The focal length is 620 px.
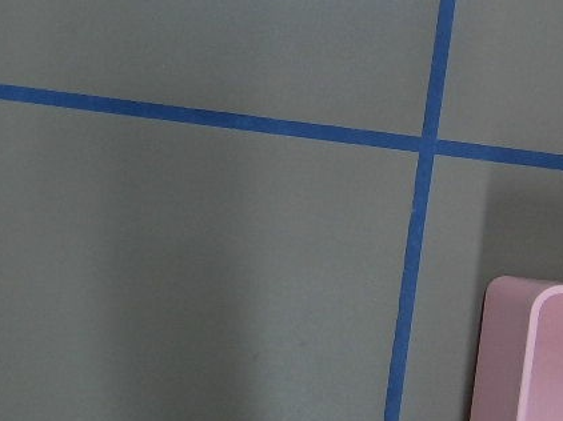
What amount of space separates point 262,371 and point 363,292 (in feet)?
0.28

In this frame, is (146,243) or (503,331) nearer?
(503,331)

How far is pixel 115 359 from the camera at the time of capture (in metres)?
0.41

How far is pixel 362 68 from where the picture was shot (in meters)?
0.40

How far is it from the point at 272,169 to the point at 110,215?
11.1cm

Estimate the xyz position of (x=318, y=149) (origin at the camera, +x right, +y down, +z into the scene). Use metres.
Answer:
(0.024, -0.040, 0.401)

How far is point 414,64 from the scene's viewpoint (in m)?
0.40

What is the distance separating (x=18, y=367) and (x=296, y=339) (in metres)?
0.18

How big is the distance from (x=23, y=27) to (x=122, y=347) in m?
0.22

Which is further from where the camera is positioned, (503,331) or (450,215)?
(450,215)

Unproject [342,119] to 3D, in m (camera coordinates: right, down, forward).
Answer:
(0.039, -0.059, 0.400)

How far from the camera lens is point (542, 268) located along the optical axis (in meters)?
0.40

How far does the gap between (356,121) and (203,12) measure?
122 mm

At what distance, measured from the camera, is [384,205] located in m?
0.40

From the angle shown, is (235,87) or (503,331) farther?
(235,87)

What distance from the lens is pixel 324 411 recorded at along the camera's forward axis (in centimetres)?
40.6

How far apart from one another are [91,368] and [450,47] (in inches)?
12.37

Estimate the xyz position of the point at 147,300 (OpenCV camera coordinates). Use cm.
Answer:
(-8.8, 5.9, 40.6)

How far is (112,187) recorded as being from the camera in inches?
15.95

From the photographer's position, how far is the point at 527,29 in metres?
0.39

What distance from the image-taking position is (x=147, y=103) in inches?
15.86
